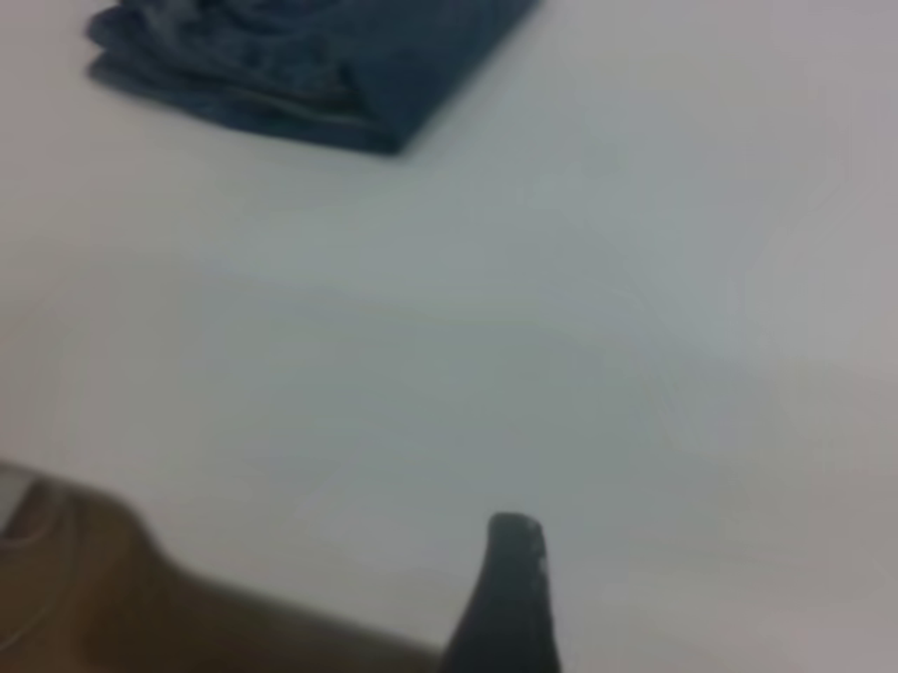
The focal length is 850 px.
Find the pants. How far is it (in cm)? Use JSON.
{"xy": [303, 56], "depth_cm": 54.2}
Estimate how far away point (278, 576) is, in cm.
42.3
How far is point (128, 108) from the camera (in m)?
0.601
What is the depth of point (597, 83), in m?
0.578
